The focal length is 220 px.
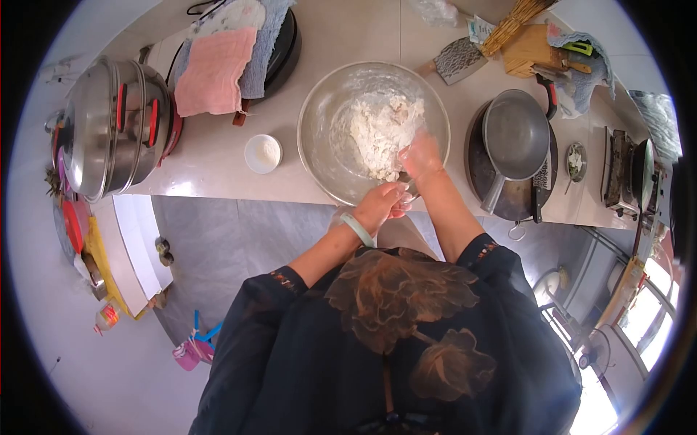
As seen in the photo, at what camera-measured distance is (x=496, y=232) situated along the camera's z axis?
3.873 feet

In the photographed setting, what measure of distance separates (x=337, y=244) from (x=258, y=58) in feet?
1.202

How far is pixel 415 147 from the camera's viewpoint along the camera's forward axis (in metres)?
0.341

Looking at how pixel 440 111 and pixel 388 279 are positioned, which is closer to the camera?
pixel 388 279

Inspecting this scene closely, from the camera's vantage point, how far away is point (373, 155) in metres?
0.459

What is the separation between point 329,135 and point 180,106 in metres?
0.346

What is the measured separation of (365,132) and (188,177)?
20.89 inches

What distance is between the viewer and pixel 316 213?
1.287 meters

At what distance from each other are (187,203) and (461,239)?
1566mm

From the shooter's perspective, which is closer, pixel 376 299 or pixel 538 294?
pixel 376 299

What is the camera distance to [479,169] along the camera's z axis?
452mm

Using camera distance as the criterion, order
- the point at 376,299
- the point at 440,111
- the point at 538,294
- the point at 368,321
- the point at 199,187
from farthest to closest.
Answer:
the point at 538,294 → the point at 199,187 → the point at 440,111 → the point at 376,299 → the point at 368,321

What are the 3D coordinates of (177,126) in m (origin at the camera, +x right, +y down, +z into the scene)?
(-0.468, -0.238, 0.450)

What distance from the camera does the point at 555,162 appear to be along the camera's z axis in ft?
1.344

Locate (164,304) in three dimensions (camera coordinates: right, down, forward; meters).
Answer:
(-1.458, 0.742, 1.229)

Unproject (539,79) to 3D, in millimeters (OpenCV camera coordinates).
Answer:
(562, -389, 370)

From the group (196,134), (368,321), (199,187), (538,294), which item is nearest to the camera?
(368,321)

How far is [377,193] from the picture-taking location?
390 millimetres

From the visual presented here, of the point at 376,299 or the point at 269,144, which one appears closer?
the point at 376,299

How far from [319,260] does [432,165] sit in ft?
0.773

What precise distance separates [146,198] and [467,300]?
77.23 inches

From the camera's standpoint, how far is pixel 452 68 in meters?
0.411

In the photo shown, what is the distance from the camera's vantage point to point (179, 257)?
4.569 ft
